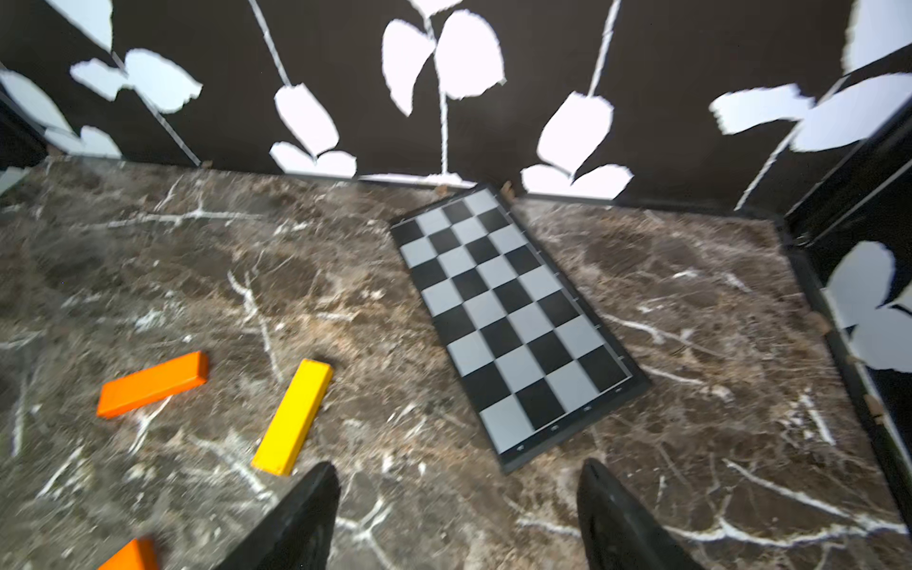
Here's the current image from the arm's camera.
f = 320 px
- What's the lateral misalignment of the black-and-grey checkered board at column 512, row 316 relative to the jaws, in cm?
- 5.5cm to the right, roughly.
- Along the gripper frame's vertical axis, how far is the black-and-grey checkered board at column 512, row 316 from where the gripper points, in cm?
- Move the gripper 6.5cm down.
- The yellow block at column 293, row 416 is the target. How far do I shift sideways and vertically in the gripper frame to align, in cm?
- It's 13.9cm to the left and 12.6cm down.
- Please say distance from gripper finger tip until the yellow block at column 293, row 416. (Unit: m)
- approx 0.234m
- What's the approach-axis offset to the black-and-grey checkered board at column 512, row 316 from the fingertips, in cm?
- Something like 19.8cm.
